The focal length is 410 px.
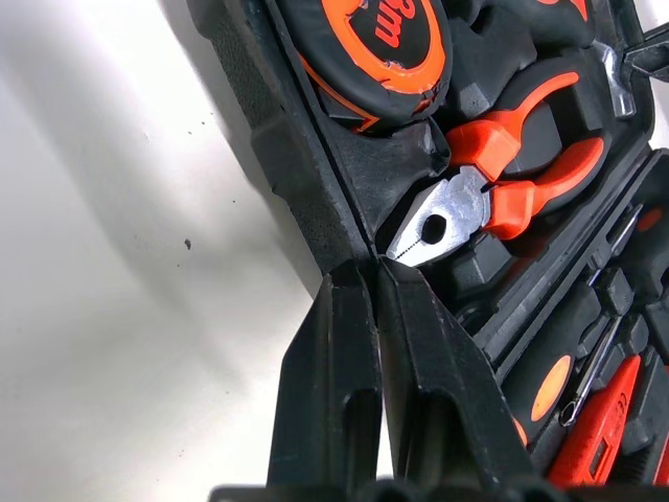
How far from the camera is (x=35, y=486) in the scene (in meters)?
0.082

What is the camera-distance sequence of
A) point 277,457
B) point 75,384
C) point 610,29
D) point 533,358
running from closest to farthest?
1. point 277,457
2. point 75,384
3. point 533,358
4. point 610,29

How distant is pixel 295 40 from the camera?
94 millimetres

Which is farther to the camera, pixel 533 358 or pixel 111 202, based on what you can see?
pixel 533 358

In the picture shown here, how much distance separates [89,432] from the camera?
88 mm

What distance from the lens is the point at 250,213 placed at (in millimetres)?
116

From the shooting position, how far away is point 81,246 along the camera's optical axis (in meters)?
0.092

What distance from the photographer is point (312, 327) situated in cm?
7.4

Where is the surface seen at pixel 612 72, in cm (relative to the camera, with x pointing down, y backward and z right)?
(-8.6, -19.7, 13.2)

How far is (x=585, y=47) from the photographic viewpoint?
6.96 inches

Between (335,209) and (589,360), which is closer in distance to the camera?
(335,209)

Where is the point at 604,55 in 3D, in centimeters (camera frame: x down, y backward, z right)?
(-9.3, -19.3, 12.7)

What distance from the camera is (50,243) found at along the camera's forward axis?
8.9cm

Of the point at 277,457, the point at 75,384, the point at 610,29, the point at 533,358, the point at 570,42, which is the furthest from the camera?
the point at 610,29

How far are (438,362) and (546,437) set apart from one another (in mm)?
102

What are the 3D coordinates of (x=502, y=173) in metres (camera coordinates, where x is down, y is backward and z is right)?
(-0.027, -0.141, 0.057)

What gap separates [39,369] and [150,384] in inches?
0.88

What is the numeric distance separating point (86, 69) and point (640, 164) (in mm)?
235

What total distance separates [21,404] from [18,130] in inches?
2.26

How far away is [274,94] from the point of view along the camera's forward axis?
0.094 m

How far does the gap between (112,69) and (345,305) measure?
82 millimetres

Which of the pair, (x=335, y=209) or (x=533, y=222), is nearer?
(x=335, y=209)
